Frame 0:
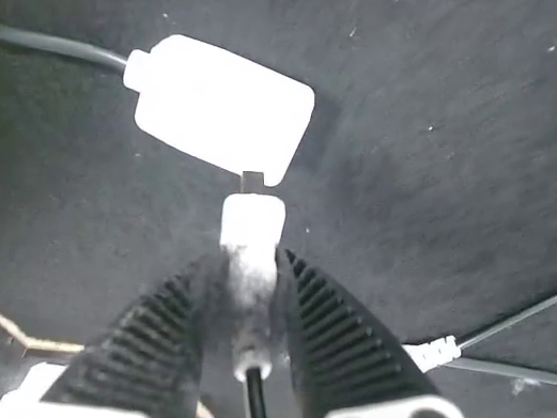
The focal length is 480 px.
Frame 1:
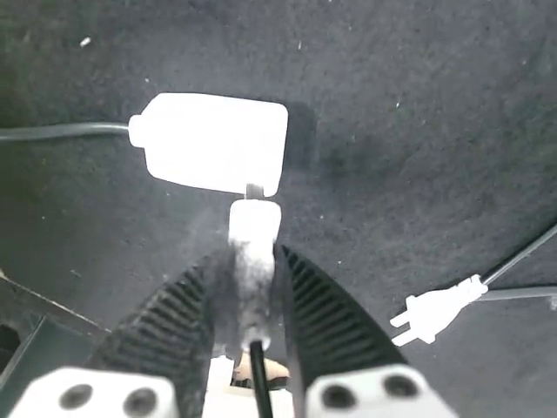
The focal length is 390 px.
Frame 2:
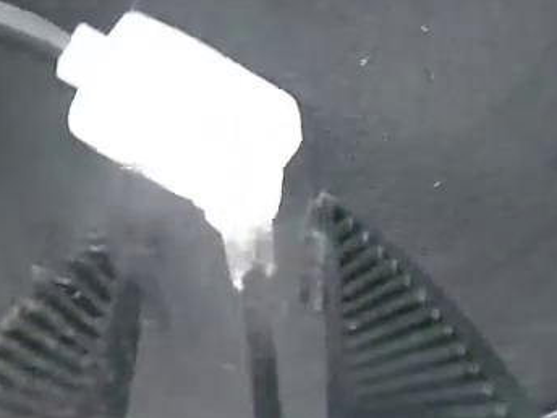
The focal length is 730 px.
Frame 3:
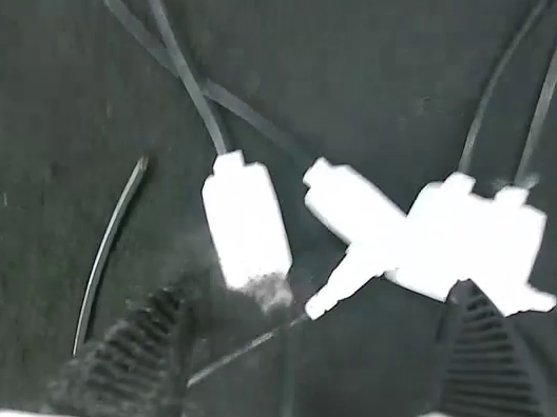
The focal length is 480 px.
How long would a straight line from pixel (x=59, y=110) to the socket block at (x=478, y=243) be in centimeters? 19.4 centimetres.
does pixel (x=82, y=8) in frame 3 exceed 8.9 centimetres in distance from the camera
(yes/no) Yes.
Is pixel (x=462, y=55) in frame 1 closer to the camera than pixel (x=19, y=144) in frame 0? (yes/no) Yes.
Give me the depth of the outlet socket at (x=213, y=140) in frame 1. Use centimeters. 13.5 centimetres.
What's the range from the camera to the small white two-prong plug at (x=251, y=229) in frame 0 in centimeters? 12.5 centimetres.
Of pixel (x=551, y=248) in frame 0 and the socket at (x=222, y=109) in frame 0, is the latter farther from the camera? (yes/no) No.
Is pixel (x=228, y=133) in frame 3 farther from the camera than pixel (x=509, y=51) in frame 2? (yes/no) Yes.
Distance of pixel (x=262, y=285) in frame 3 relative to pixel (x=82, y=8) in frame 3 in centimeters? 14.5 centimetres.
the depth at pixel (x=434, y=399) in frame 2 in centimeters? 9.3 centimetres.
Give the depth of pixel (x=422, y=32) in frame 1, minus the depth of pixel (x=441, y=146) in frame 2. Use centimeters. -6.6 centimetres.
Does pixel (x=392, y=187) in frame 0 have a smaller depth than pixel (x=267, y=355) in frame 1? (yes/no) Yes.
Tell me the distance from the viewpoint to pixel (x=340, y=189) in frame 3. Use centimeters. 21.6 centimetres.
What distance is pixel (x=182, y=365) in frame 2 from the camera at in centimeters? 22.3 centimetres.
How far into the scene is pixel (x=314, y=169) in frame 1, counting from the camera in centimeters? 15.9 centimetres.
